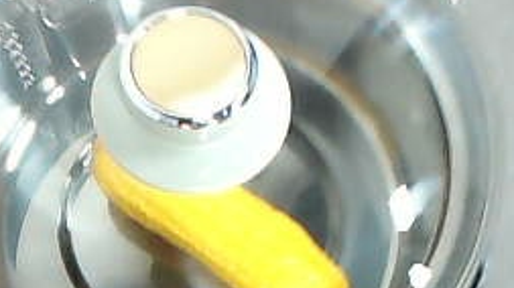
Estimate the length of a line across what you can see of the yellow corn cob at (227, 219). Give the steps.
Actual span ≈ 3.7 cm
Opposite edges: (199, 261), (248, 191)
Apparent span = √((248 - 199)² + (261 - 191)²) = 85 px
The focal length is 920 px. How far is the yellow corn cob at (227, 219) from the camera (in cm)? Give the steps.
Distance = focal length × actual span / apparent span = 920 × 3.7 / 85 = 40.0 cm
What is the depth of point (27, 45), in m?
0.40
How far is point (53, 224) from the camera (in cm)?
43.8
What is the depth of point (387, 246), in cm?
43.7
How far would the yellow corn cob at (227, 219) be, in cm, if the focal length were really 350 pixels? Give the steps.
Distance = focal length × actual span / apparent span = 350 × 3.7 / 85 = 15.2 cm
